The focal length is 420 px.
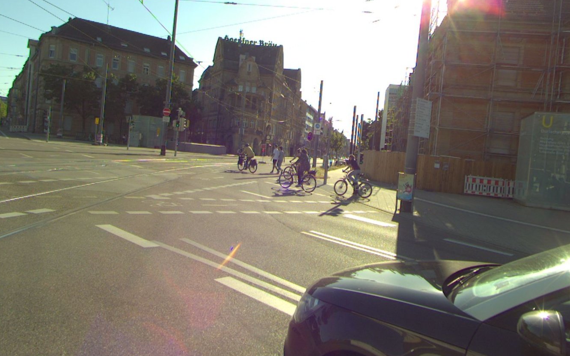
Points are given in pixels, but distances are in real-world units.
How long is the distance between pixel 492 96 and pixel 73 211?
25279 millimetres

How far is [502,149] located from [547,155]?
9081mm

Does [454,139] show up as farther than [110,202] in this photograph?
Yes

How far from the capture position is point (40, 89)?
69.8 metres

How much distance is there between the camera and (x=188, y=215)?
8.81 meters

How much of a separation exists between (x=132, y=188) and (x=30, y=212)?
184 inches

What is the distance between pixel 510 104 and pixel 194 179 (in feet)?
69.5

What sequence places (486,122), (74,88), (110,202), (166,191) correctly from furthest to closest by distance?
(74,88) → (486,122) → (166,191) → (110,202)

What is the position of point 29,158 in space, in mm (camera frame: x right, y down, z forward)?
(-11768, -875, 19639)

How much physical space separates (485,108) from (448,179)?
649 cm

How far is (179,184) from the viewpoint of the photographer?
14568 mm

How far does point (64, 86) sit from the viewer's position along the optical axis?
6150 centimetres

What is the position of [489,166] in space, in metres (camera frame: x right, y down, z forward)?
(11.55, -0.60, 23.60)

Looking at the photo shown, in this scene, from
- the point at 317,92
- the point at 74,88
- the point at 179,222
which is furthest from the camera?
the point at 74,88

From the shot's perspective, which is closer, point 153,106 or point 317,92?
point 317,92

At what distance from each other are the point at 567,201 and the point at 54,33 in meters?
74.1

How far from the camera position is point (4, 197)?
8.51m

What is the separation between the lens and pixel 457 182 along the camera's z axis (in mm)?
24020

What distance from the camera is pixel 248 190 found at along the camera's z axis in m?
15.7

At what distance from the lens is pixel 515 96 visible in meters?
26.7

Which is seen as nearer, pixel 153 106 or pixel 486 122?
pixel 486 122

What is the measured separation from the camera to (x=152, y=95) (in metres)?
66.1

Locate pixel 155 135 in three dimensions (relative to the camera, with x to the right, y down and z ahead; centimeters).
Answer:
(-1787, -571, 5846)
